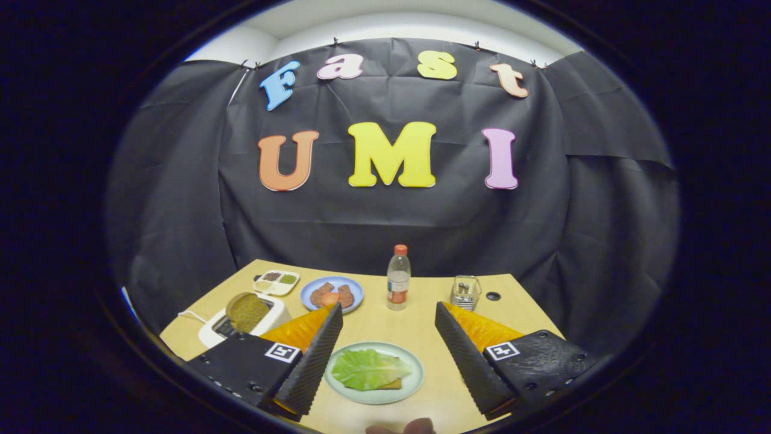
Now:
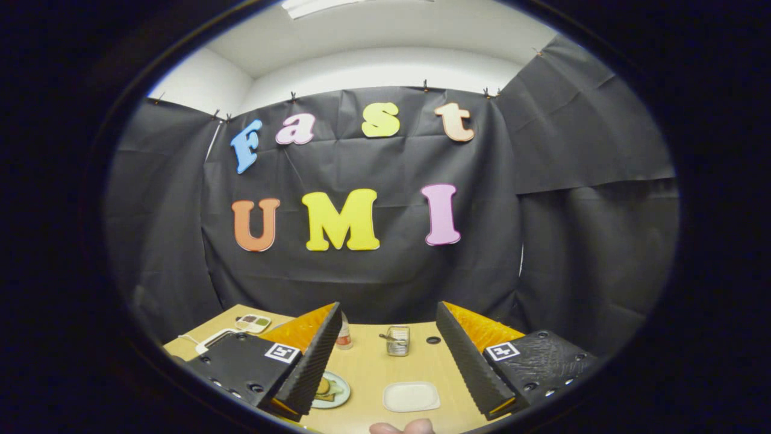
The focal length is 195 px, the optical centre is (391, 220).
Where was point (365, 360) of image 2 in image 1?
[424, 322]
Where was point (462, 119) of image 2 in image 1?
[516, 79]
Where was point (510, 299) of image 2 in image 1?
[551, 261]
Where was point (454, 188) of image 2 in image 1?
[513, 135]
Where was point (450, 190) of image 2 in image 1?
[510, 136]
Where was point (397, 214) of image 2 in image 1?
[456, 152]
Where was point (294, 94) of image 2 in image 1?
[336, 39]
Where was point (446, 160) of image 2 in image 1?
[504, 109]
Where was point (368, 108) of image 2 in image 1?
[423, 53]
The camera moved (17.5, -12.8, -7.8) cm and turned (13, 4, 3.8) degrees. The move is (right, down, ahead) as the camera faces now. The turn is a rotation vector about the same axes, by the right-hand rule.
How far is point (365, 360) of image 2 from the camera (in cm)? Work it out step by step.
Match in image 1: (424, 322)
Lens distortion: too large to triangulate
Estimated depth ≈ 47.8 cm
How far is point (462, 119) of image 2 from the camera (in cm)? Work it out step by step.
Match in image 1: (516, 79)
Lens distortion: too large to triangulate
Estimated depth ≈ 85.5 cm
